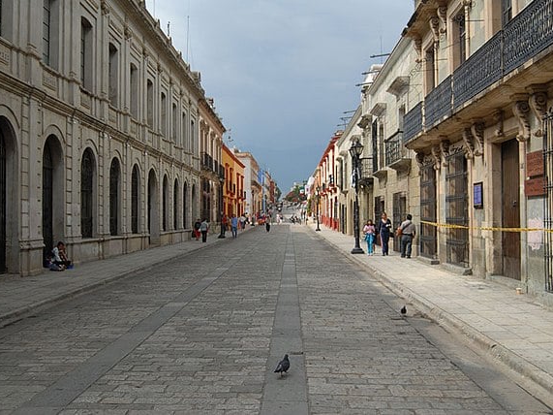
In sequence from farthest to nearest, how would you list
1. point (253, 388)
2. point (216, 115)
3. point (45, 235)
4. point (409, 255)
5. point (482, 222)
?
point (216, 115)
point (409, 255)
point (45, 235)
point (482, 222)
point (253, 388)

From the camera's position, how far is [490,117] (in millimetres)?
12481

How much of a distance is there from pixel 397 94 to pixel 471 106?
35.3ft

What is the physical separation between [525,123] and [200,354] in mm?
7361

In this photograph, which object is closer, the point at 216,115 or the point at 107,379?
the point at 107,379

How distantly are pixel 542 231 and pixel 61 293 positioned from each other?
9.20m

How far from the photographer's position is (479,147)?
1326 centimetres

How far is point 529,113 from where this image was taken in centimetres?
1043

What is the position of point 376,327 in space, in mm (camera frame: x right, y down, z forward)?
(1475, 1769, 8466)

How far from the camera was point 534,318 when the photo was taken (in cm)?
840

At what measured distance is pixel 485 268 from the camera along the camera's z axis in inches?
515

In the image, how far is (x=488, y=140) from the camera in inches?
504

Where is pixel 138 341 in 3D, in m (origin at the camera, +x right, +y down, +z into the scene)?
(-1.79, 1.74, 7.48)

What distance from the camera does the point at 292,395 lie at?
5174mm

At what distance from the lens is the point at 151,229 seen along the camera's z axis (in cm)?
2893

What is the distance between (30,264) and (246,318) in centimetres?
816

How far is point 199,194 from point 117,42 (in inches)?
747

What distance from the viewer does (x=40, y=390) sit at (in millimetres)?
5403

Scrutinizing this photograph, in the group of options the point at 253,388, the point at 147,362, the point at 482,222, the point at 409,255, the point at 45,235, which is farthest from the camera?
the point at 409,255

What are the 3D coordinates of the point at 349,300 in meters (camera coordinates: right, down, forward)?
(1.42, 1.81, 11.23)

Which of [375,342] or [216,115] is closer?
[375,342]

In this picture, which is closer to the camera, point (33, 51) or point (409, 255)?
point (33, 51)

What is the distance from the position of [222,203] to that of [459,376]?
47918mm
